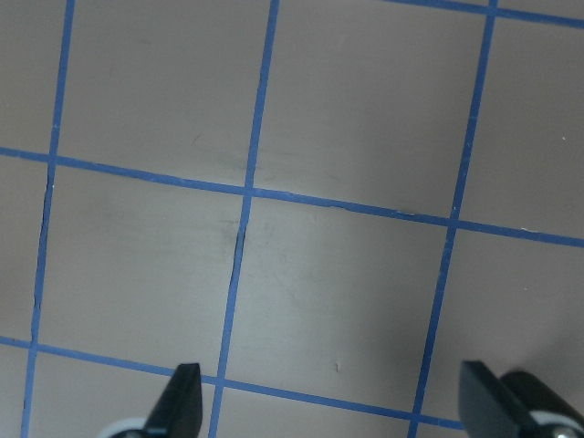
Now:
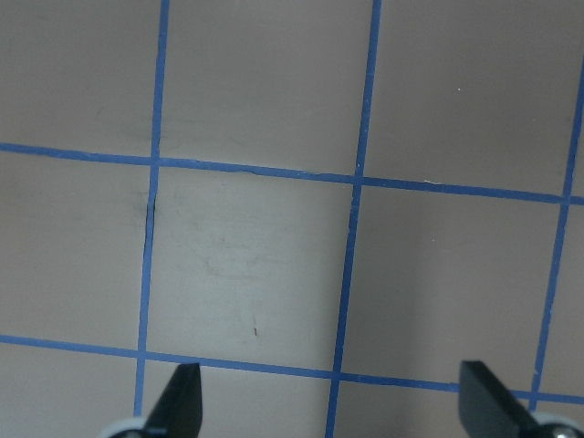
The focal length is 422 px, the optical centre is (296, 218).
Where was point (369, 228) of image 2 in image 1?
[460, 272]
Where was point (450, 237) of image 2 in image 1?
[543, 286]
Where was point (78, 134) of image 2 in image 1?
[173, 160]
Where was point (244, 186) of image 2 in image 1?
[336, 222]
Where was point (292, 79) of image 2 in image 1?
[393, 118]
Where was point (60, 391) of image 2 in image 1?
[136, 413]
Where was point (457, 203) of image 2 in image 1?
[553, 253]
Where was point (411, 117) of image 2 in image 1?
[512, 163]
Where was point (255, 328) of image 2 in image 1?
[336, 364]
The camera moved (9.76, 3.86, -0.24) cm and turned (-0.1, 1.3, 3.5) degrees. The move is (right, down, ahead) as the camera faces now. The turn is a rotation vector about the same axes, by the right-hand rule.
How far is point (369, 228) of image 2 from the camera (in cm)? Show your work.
Same point in image 1: (460, 272)
Lens distortion: small
Without the rotation = (460, 272) rotated by (0.1, -1.3, -3.5) degrees = (452, 261)
Parallax in x = 452 - 369 = 83 px
Pixels from centre = 452 - 296 = 156 px
Depth = (focal length * move right - pixels from centre * move ahead) / parallax = (422 * 9.76 - 156 * (-0.24)) / 83 = (4118.72 - (-37.44)) / 83 = 4156.16 / 83 = 50.1 cm
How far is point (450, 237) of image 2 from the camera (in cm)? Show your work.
Same point in image 1: (543, 286)
Lens distortion: small
Without the rotation = (543, 286) rotated by (0.1, -1.3, -3.5) degrees = (534, 270)
Parallax in x = 534 - 450 = 84 px
Pixels from centre = 534 - 296 = 238 px
Depth = (focal length * move right - pixels from centre * move ahead) / parallax = (422 * 9.76 - 238 * (-0.24)) / 84 = (4118.72 - (-57.12)) / 84 = 4175.84 / 84 = 49.7 cm
